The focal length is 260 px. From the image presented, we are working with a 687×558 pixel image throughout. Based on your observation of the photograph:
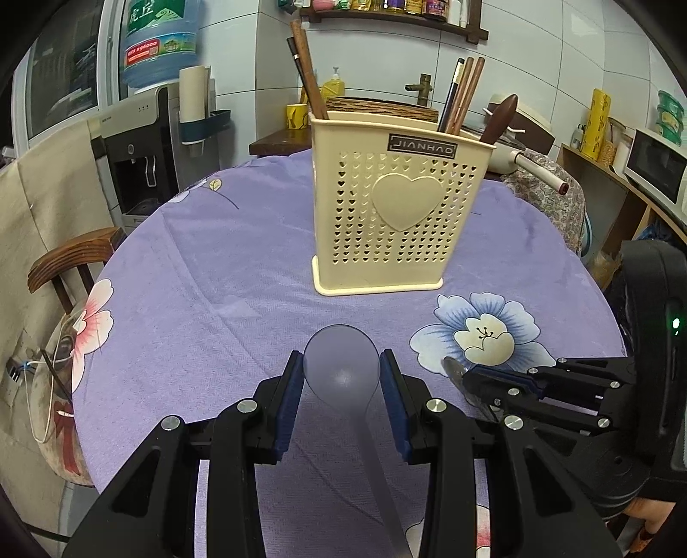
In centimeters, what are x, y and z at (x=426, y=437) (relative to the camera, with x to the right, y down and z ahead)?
(2.6, 4.6, 6.9)

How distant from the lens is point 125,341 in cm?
18.2

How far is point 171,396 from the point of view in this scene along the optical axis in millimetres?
156

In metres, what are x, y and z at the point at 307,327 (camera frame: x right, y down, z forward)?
(-0.030, 0.032, 0.218)

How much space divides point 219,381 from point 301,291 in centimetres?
11.4

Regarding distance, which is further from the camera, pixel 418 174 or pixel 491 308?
pixel 491 308

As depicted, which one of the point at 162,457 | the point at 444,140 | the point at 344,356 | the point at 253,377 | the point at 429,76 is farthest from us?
the point at 429,76

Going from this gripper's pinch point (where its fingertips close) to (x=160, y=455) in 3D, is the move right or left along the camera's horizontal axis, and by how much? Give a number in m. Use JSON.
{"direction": "left", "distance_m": 0.051}

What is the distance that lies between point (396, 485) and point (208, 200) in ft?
1.458

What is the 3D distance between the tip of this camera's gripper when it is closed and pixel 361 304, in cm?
11.3

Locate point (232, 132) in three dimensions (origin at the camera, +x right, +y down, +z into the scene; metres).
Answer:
(-0.388, -0.545, 0.745)

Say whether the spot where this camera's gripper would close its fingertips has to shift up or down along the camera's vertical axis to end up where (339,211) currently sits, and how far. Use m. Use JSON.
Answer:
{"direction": "up", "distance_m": 0.092}

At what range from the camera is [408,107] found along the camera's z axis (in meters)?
0.610

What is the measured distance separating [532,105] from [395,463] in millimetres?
1395

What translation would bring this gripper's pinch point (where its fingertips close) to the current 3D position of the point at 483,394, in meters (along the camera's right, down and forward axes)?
(0.090, 0.033, 0.011)

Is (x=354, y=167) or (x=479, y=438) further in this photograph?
(x=354, y=167)

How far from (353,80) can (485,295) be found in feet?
3.614

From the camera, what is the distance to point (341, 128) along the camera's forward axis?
0.468 ft

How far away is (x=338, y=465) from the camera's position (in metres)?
0.138

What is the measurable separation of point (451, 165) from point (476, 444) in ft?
0.587

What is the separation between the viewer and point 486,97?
0.794 meters

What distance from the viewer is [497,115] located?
5.64 inches

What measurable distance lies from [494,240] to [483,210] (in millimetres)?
95

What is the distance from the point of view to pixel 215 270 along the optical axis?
261 mm

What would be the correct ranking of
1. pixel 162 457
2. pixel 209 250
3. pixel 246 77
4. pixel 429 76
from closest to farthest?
pixel 162 457 < pixel 209 250 < pixel 246 77 < pixel 429 76

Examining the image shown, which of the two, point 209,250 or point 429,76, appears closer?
point 209,250

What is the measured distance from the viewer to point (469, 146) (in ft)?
0.516
